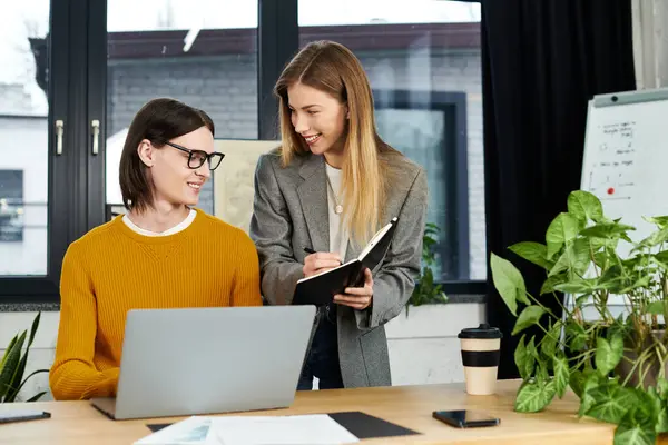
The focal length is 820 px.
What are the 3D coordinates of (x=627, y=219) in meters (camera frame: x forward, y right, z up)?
(3.44, 1.23, 0.01)

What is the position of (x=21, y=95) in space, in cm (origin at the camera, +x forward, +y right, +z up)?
(350, -134, 55)

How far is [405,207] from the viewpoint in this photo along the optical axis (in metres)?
2.12

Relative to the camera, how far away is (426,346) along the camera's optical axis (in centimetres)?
379

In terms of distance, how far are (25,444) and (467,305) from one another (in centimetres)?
295

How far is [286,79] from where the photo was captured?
7.02 feet

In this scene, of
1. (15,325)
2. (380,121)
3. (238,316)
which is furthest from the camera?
(380,121)

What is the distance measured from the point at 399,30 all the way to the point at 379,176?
214 centimetres

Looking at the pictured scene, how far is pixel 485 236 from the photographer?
13.1 ft

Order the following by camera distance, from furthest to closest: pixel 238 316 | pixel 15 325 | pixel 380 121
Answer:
1. pixel 380 121
2. pixel 15 325
3. pixel 238 316

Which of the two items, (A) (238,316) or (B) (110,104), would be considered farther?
(B) (110,104)

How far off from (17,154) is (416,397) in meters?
2.52

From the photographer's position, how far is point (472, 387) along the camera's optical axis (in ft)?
5.30

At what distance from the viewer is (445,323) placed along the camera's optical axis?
3828 mm

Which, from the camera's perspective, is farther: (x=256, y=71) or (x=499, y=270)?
(x=256, y=71)

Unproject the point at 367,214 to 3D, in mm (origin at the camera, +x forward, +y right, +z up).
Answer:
(2059, 85, 21)

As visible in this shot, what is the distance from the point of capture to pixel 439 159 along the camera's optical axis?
408 cm

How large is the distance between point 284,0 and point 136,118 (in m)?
1.97

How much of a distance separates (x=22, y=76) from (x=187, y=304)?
6.56ft

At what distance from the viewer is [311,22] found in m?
3.92

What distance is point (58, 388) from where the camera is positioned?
168 cm

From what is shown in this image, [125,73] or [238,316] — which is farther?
[125,73]

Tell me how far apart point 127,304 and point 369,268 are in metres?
0.57
